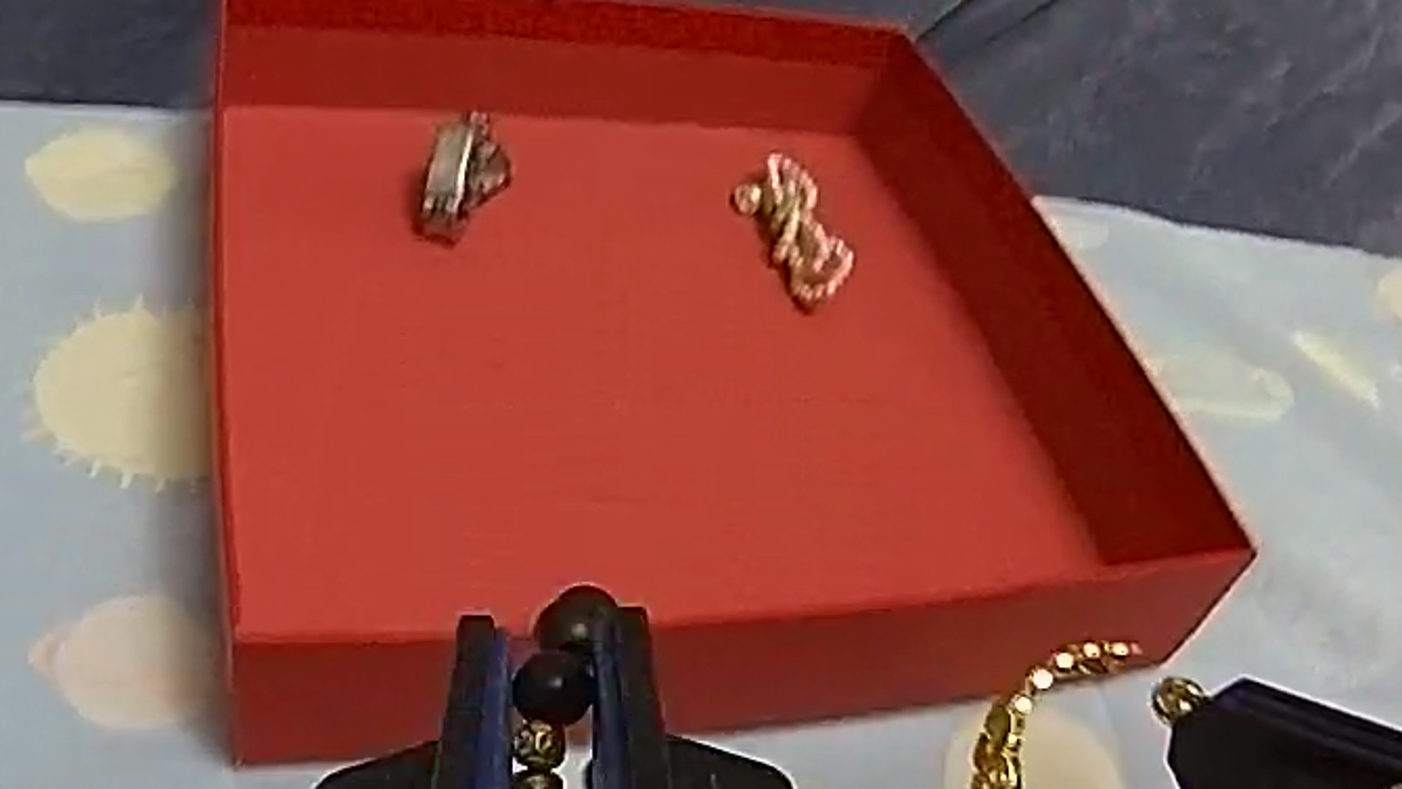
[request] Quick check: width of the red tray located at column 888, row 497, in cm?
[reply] Just about 24.9 cm.
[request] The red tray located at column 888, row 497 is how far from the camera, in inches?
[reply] Depth: 13.6 in.
